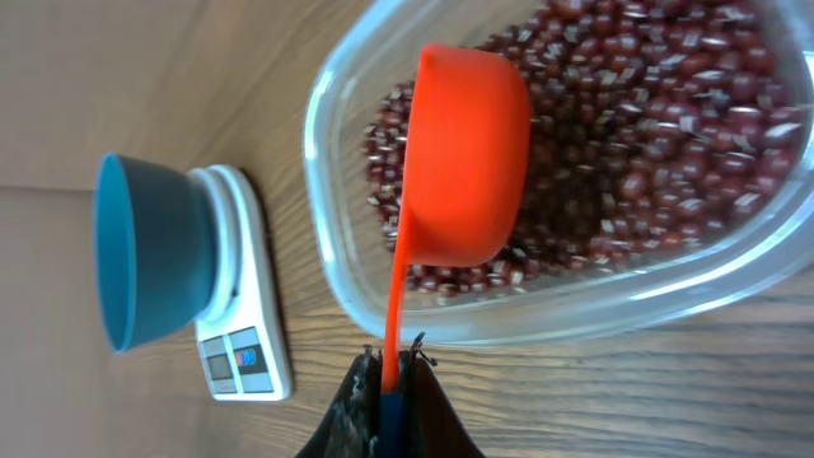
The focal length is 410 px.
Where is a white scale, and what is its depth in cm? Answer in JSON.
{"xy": [238, 331], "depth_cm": 35.8}
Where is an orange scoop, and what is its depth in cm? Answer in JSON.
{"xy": [471, 115], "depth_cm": 9.9}
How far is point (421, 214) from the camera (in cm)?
10.1
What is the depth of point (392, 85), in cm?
17.0
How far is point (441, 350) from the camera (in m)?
0.222
